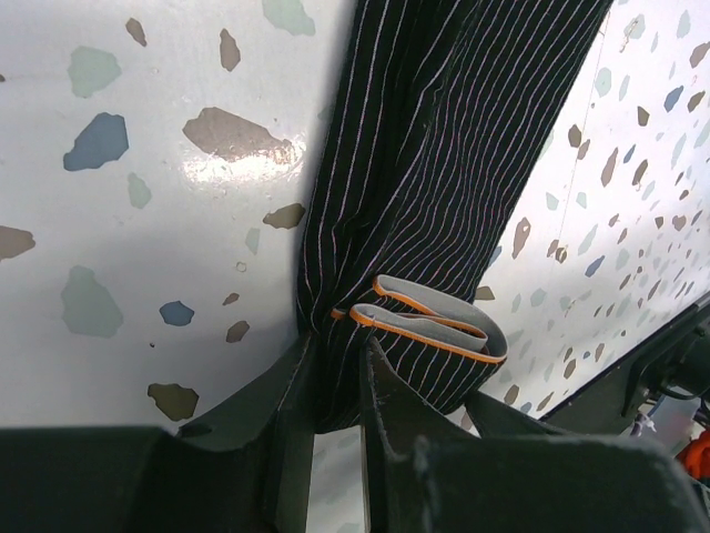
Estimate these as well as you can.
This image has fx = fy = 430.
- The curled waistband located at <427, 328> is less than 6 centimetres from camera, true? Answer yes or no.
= no
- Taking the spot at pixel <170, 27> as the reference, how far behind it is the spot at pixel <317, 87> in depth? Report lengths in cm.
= 2.5
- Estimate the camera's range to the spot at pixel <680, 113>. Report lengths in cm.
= 25.4
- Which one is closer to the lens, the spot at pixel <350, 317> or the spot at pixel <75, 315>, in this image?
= spot at pixel <75, 315>
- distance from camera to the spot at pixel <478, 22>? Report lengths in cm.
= 13.6
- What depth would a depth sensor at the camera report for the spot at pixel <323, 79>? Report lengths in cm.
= 11.9
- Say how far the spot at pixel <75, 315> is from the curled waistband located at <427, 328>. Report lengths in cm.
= 10.6
